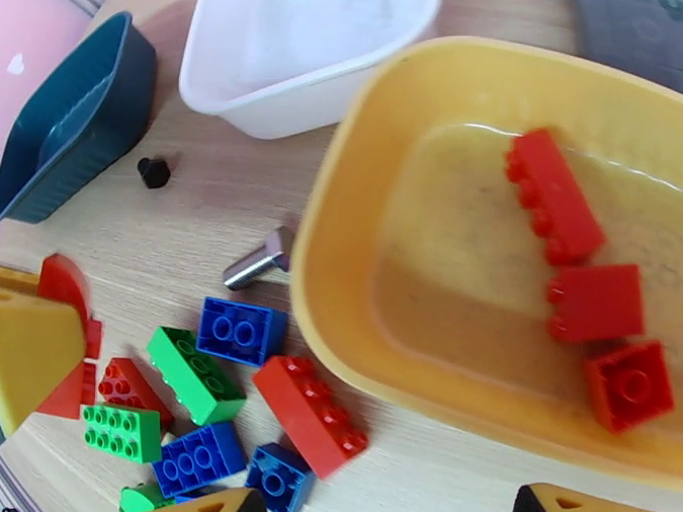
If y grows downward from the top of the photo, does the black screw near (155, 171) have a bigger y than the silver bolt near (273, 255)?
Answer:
No.
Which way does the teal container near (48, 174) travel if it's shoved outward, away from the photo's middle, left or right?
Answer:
Left.
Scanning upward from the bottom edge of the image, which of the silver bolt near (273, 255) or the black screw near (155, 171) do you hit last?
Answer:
The black screw.
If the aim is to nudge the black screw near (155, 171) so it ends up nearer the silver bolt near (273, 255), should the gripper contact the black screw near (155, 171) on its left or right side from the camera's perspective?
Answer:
Left.
